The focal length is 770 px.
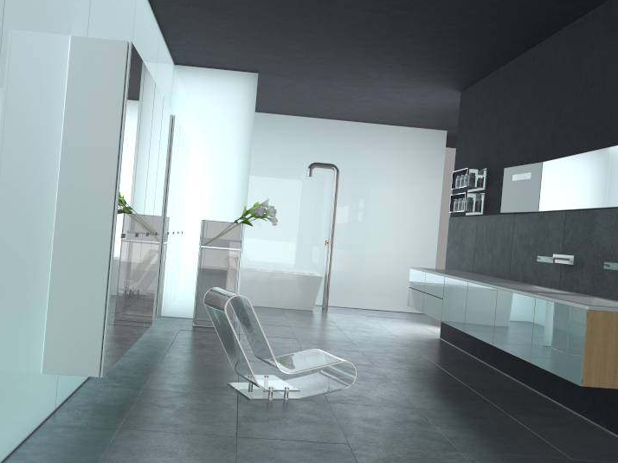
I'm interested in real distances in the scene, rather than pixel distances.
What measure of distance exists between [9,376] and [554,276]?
17.7 feet

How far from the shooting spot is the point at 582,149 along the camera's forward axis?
7369 mm

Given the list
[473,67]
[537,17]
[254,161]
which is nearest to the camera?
[537,17]

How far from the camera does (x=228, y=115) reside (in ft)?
37.8

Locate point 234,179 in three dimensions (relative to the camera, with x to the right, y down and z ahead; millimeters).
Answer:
(-1114, -781, 11529)

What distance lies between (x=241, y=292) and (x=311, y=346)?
15.3ft

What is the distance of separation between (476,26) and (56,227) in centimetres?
522

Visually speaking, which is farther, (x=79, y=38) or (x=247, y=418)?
(x=247, y=418)

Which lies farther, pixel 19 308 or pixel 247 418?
pixel 247 418

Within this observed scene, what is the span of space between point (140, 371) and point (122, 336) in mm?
1510

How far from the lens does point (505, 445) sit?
563cm

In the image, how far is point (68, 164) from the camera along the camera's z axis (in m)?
4.99

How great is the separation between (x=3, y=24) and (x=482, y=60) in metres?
7.16

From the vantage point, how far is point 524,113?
901 cm

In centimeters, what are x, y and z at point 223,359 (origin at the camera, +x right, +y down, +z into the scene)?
(-91, 137, 821)

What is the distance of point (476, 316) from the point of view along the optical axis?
773cm

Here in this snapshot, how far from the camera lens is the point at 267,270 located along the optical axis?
14476 millimetres

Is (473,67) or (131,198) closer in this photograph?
(131,198)

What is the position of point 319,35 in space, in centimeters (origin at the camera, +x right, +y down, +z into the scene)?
(13, -233, 917)

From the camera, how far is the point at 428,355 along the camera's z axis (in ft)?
32.4

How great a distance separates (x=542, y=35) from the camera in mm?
8409

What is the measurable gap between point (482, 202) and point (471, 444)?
5.15 m

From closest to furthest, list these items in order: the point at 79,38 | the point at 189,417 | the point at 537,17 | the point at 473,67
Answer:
the point at 79,38
the point at 189,417
the point at 537,17
the point at 473,67
